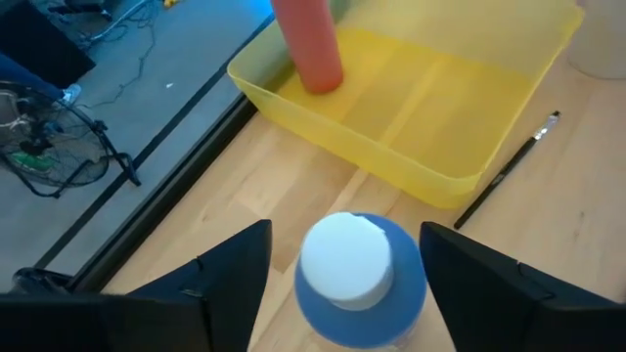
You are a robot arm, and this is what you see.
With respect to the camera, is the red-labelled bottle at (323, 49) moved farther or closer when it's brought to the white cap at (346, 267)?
Closer.
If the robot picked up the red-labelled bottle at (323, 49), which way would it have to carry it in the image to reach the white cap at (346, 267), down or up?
Down.
